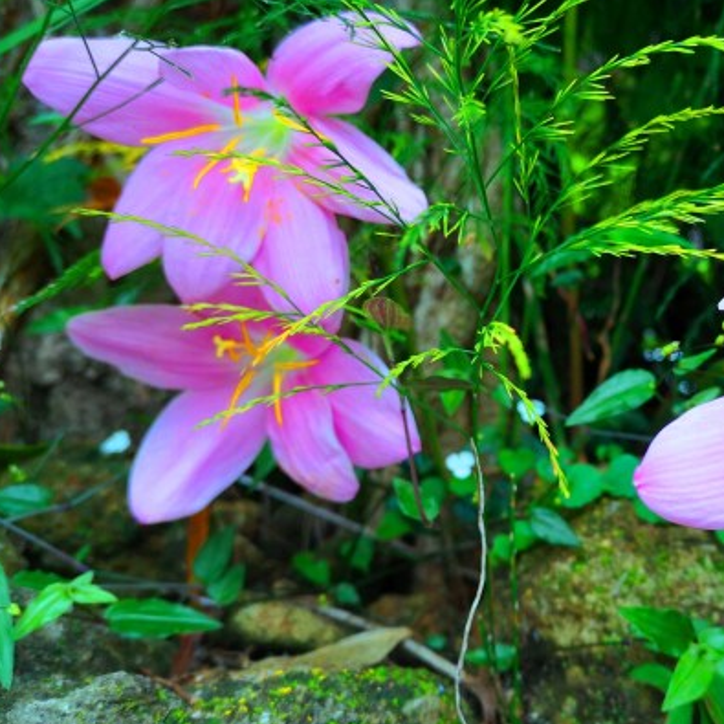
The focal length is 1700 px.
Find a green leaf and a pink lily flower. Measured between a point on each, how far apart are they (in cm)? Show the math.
Green leaf: pixel (156, 618), depth: about 32.0 cm
Pink lily flower: pixel (237, 151), depth: about 32.8 cm
Difference in the image plane: about 9.0 cm
Depth difference = 32.8 - 32.0 = 0.8 cm
Distance = sqrt(difference in the image plane^2 + depth difference^2) = sqrt(9.0^2 + 0.8^2) = 9.0 cm
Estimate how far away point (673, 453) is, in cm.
27.9
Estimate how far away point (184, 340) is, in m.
0.34
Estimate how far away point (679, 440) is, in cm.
28.0
